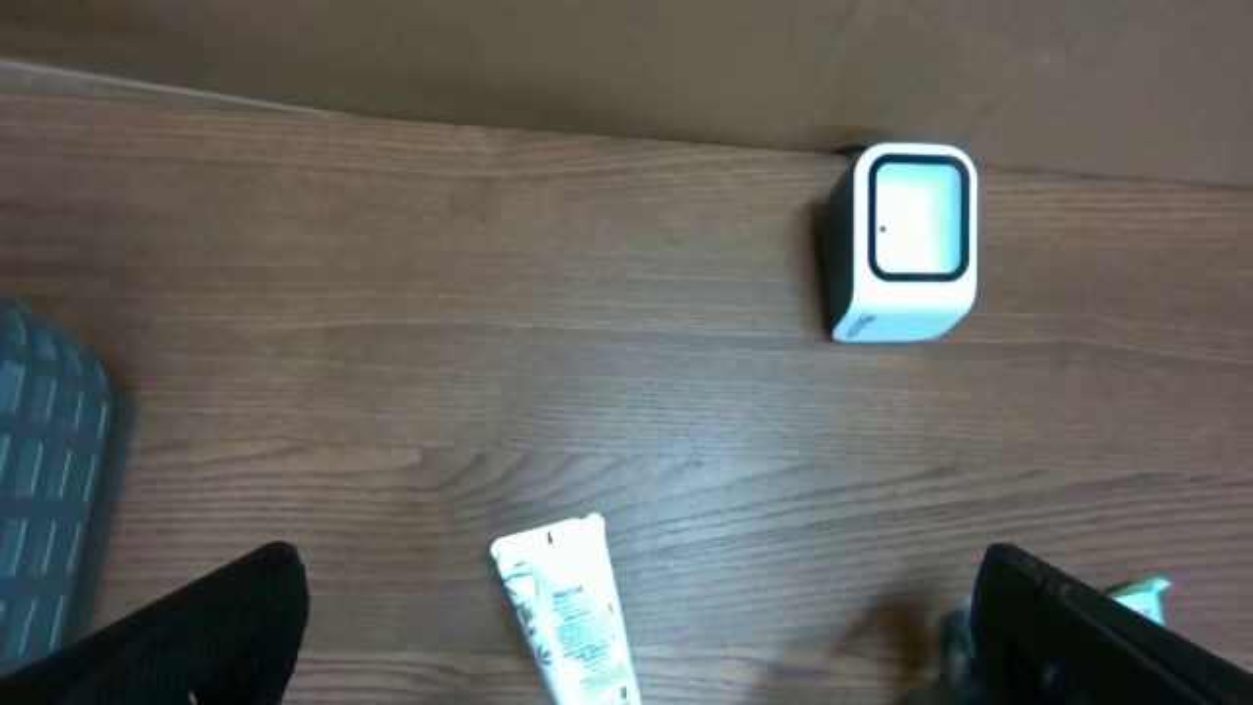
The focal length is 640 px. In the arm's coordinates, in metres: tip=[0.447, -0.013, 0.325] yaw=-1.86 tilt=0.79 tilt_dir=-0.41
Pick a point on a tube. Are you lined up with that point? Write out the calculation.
Tube: pixel (555, 566)
Going straight down, the gripper lands at: (564, 571)
Offset right in the picture ≈ -0.006 m
Offset up in the picture ≈ 0.002 m
Picture right, in the arm's axes = (cos(yaw), sin(yaw)) = (cos(-1.86), sin(-1.86)) = (-0.285, -0.958)
Picture up, in the arm's axes = (-sin(yaw), cos(yaw)) = (0.958, -0.285)
Move = offset right * picture right + offset up * picture up = -0.006 * (-0.285, -0.958) + 0.002 * (0.958, -0.285) = (0.004, 0.005) m
New position = tip + move = (0.447, -0.013) + (0.004, 0.005) = (0.451, -0.008) m
Length of the move = sqrt(0.004^2 + 0.005^2) = 0.006 m
Lined up (within 0.02 m)? 0.006 < 0.02, so yes
